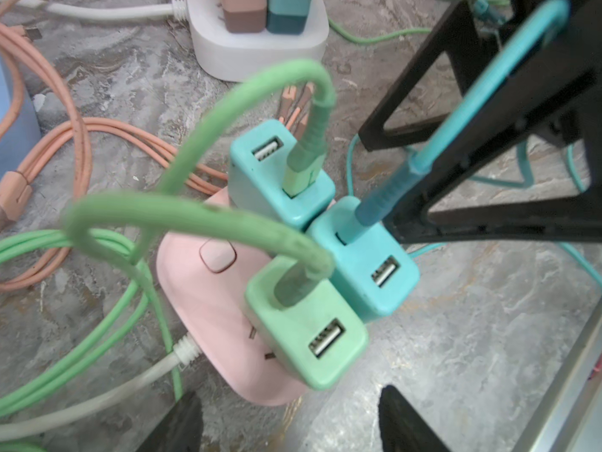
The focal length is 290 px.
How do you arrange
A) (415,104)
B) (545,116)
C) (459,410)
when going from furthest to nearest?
1. (415,104)
2. (459,410)
3. (545,116)

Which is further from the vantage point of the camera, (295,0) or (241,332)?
(295,0)

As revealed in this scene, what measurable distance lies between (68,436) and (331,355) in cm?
13.4

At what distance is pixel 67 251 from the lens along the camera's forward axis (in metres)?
0.150

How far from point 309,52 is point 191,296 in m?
0.174

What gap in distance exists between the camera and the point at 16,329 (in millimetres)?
135

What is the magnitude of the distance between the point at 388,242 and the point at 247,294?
53 mm

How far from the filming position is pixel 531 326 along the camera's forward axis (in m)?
0.195

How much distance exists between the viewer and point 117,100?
19.0 cm

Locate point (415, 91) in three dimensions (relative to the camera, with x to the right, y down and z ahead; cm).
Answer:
(9.6, -10.6, 25.1)

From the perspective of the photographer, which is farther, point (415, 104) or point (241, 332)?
point (415, 104)

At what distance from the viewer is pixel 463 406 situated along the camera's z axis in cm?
16.7

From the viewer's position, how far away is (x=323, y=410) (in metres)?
0.151

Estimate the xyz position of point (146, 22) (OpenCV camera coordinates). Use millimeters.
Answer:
(-118, -143, 219)

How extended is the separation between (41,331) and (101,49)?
0.178 metres

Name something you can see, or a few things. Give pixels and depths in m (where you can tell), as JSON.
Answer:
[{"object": "white socket", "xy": [256, 43], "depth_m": 0.192}, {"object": "mint-green plug", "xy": [304, 326], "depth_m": 0.088}, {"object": "green cable", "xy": [304, 161]}, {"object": "teal cable", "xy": [390, 195]}]

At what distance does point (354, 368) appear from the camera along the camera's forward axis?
162 mm

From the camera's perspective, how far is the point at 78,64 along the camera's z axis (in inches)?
7.61
